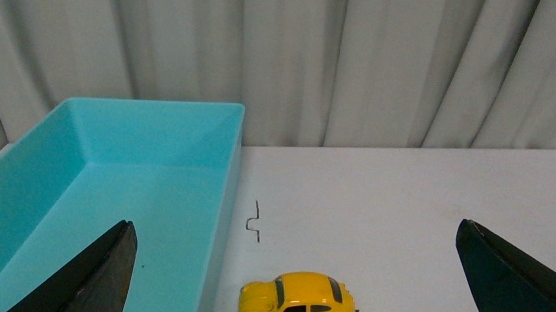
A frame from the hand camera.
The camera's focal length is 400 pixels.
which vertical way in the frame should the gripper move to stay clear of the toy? Up
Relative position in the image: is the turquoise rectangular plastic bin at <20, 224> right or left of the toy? Left
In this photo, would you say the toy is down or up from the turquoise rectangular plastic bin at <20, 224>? Down
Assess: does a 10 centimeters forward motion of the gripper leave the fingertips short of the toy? Yes
